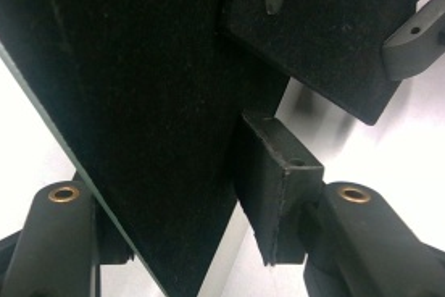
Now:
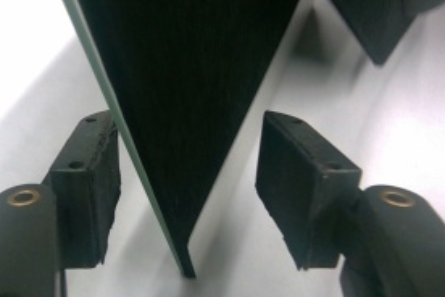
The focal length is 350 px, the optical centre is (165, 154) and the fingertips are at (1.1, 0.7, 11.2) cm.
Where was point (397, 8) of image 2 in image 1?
[381, 74]
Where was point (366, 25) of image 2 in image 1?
[345, 89]
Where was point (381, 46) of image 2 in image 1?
[368, 106]
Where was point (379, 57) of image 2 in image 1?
[366, 116]
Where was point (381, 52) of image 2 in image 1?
[368, 112]
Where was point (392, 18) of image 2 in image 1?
[378, 82]
